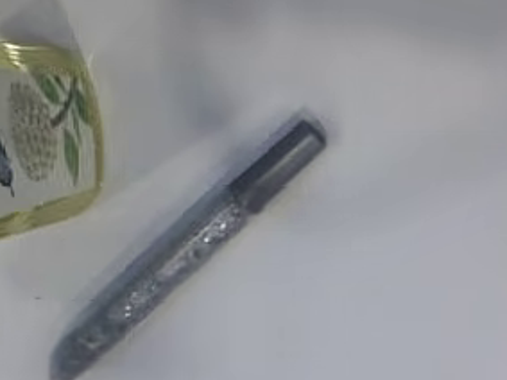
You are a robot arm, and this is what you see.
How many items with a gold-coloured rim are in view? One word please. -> One
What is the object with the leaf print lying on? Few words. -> A pale, whitish surface
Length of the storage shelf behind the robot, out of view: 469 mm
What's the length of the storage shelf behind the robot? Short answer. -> 469 mm
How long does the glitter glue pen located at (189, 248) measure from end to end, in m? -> 0.129 m
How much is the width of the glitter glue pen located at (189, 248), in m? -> 0.018 m
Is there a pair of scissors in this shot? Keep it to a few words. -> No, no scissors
